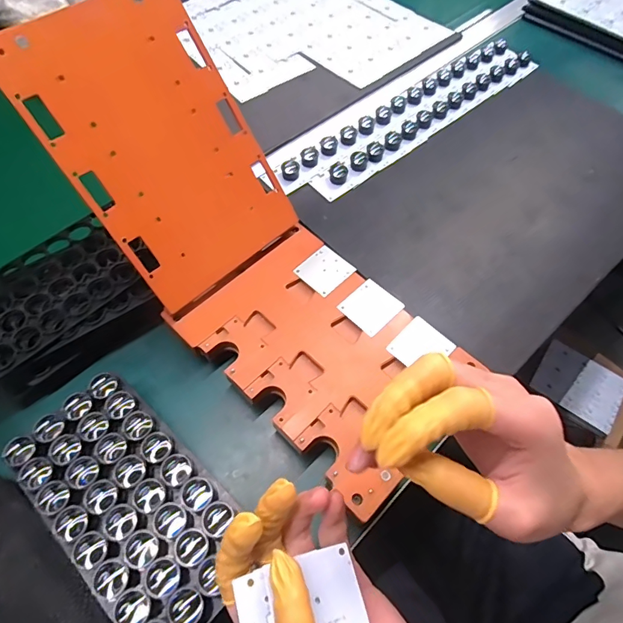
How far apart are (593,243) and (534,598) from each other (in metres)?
0.391

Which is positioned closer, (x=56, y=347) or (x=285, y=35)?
(x=56, y=347)

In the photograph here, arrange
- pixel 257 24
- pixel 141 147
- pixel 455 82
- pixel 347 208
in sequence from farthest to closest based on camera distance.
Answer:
pixel 257 24
pixel 455 82
pixel 347 208
pixel 141 147

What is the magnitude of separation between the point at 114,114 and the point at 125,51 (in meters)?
0.050

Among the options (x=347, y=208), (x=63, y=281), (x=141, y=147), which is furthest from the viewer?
(x=347, y=208)

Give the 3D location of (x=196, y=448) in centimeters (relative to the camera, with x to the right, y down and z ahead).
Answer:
(-9.9, 11.8, 37.3)

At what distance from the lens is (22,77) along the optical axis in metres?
0.308

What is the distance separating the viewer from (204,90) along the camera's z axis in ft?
1.227

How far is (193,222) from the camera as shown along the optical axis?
0.387 metres

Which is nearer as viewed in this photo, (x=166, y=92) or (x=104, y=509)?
(x=104, y=509)

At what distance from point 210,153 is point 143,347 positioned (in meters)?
0.194

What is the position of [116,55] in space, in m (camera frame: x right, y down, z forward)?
(-0.152, -0.200, 0.338)

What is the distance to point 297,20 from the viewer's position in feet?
2.356

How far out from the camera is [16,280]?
1.277ft

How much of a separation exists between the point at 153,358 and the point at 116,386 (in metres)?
0.068

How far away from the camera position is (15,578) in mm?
313

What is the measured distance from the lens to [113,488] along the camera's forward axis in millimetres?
308

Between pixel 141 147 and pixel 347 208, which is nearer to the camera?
pixel 141 147

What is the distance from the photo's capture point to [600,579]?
1.475ft

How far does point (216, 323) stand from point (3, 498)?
0.212 m

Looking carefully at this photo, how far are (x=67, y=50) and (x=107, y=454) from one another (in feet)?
0.987

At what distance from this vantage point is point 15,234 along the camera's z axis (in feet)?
3.012

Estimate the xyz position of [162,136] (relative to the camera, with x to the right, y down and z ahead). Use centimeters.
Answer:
(-12.5, -14.6, 36.2)
